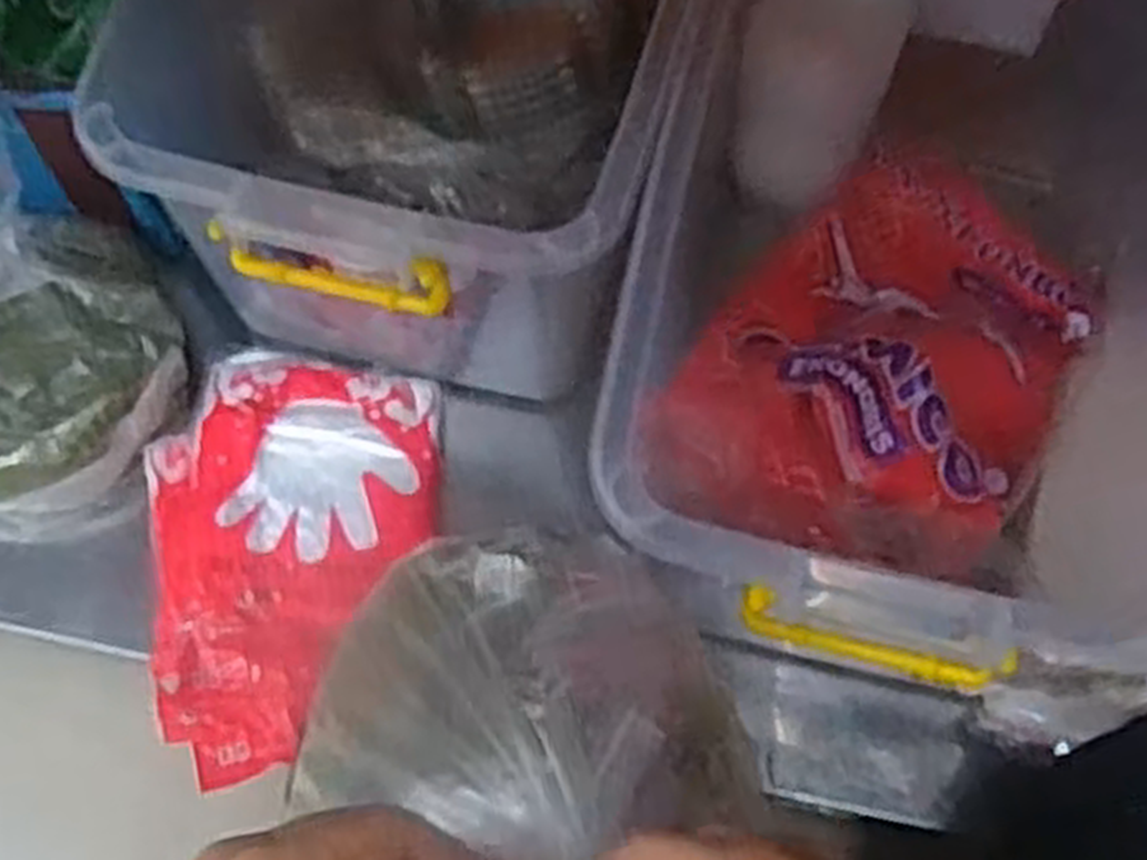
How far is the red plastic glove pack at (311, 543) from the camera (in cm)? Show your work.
Edge pixels: (252, 350), (238, 784)
Actual size ~ 25.5 cm
Size in pixels = sqrt((252 - 238)**2 + (784 - 350)**2) = 434 px
Focal length ~ 1290 px
Depth = focal length * actual size / size in pixels = 1290 * 25.5 / 434 = 75.8 cm
